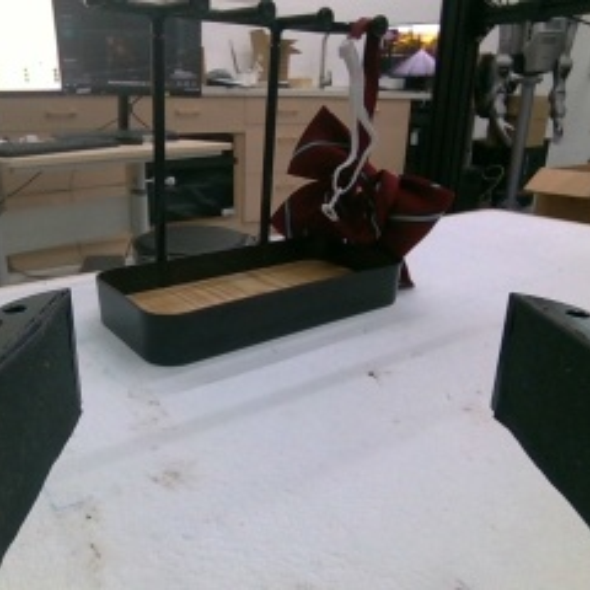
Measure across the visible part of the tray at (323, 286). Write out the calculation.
True span ≈ 19.6 cm
Edges: (105, 323), (396, 275)
Span in the image = √((396 − 105)² + (323 − 275)²) = 295 px
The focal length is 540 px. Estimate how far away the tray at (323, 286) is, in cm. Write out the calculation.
Depth = focal length × true span / span in the image = 540 × 19.6 / 295 = 35.9 cm
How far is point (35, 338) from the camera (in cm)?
8.5
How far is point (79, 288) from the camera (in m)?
0.407
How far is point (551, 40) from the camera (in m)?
3.176
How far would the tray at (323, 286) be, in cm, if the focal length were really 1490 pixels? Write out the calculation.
Depth = focal length × true span / span in the image = 1490 × 19.6 / 295 = 99.0 cm
